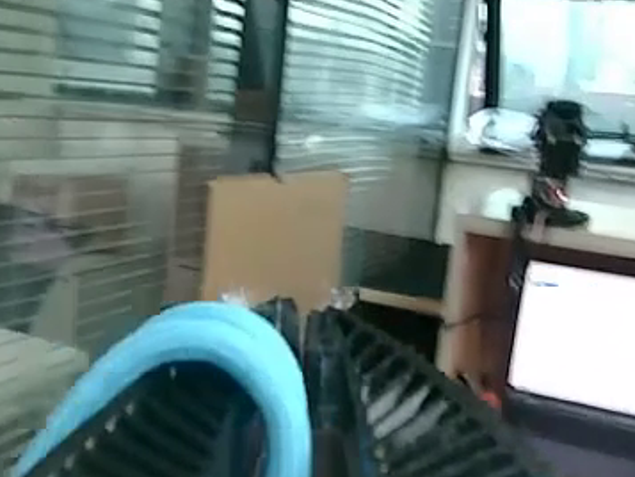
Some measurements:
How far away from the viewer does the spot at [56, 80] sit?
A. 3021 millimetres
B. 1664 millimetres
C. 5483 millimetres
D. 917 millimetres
D
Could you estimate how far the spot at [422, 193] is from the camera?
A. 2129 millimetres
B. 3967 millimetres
A
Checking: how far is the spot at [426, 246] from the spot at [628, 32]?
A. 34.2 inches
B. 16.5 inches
A
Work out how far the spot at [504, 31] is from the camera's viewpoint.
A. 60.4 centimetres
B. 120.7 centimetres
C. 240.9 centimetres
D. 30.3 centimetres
C
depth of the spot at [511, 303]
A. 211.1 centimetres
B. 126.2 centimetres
B
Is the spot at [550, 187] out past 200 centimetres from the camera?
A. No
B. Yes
A
